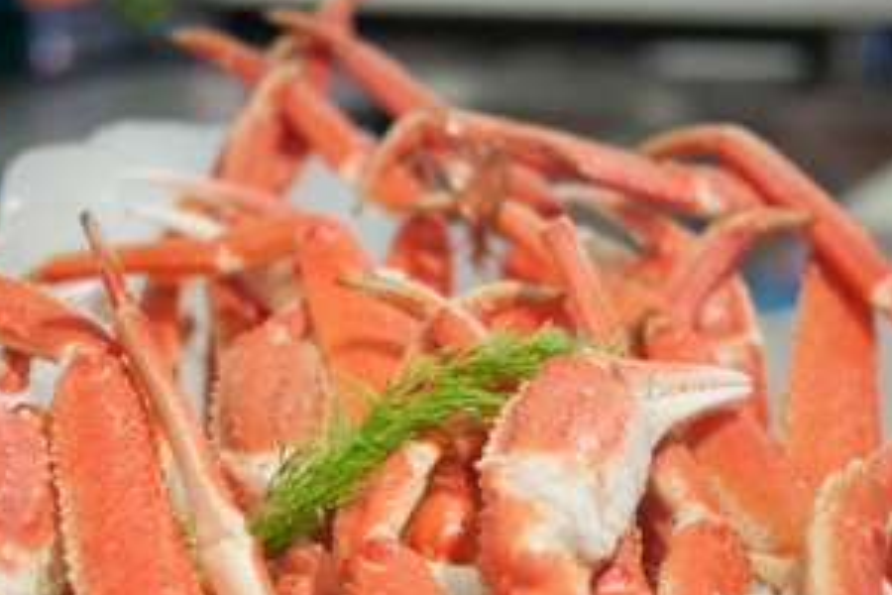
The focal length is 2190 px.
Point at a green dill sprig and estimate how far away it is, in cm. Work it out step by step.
Location: (393, 423)
Edges: (251, 525), (560, 328)
Span in pixels = sqrt((560 - 251)^2 + (525 - 328)^2) = 366 px
Real span ≈ 9.1 cm
Depth = focal length * real span / span in pixels = 2190 * 9.1 / 366 = 54.5 cm
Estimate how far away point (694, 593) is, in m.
0.532
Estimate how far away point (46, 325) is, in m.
0.542
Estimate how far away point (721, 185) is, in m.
0.691
